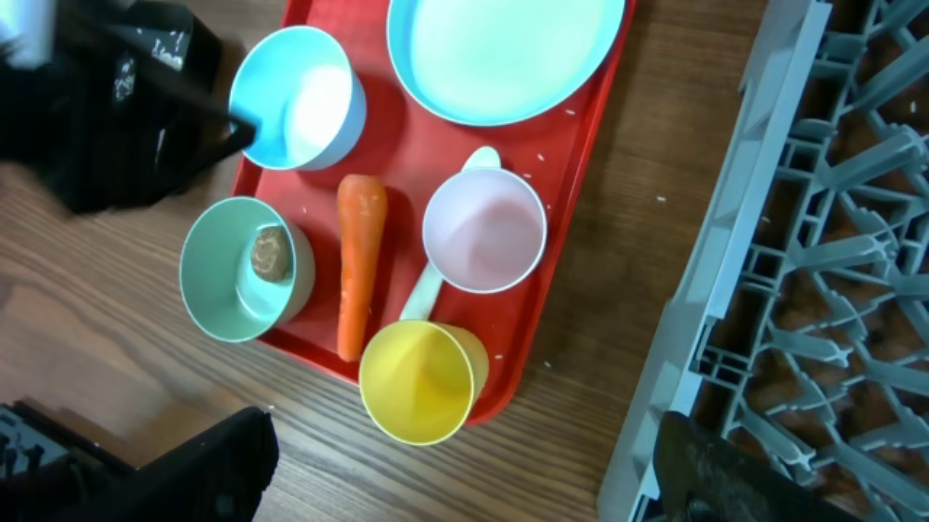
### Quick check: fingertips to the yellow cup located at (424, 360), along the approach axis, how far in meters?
0.218 m

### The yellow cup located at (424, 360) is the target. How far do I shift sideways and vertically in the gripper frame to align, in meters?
0.028 m to the left / 0.143 m down

